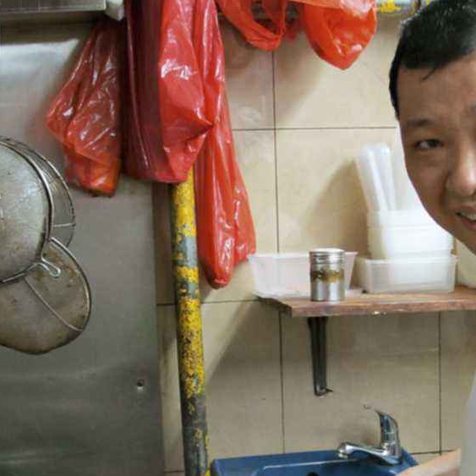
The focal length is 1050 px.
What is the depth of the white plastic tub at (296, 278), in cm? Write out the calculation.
Endpoints: (250, 276), (353, 272)
Physical span ≈ 30.8 cm
Apparent span = √((353 - 250)² + (276 - 272)²) = 103 px
Depth = focal length × physical span / apparent span = 1050 × 30.8 / 103 = 314.0 cm
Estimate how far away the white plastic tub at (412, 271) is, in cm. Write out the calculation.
Endpoints: (357, 276), (456, 270)
Physical span ≈ 29.6 cm
Apparent span = √((456 - 357)² + (276 - 270)²) = 99 px
Depth = focal length × physical span / apparent span = 1050 × 29.6 / 99 = 313.9 cm
